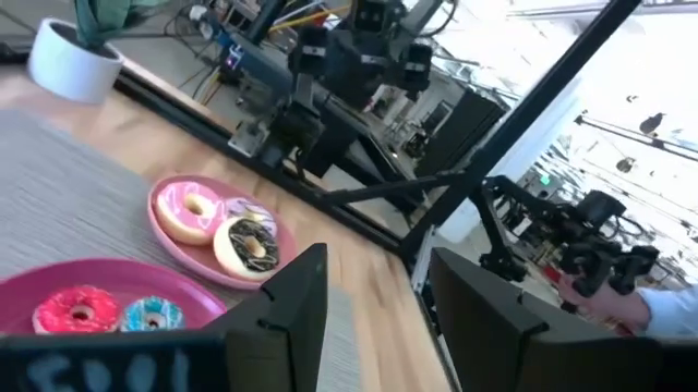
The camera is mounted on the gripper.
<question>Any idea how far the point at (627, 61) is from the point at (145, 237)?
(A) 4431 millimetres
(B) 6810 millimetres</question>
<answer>(A)</answer>
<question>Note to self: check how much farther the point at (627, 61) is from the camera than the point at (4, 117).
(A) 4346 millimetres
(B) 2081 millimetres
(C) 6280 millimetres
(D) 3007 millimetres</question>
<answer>(D)</answer>
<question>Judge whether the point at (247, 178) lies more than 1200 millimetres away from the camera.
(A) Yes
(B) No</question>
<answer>(B)</answer>
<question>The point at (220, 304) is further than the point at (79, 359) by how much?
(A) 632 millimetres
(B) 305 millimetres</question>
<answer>(B)</answer>
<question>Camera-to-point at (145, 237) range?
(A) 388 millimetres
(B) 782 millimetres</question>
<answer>(A)</answer>
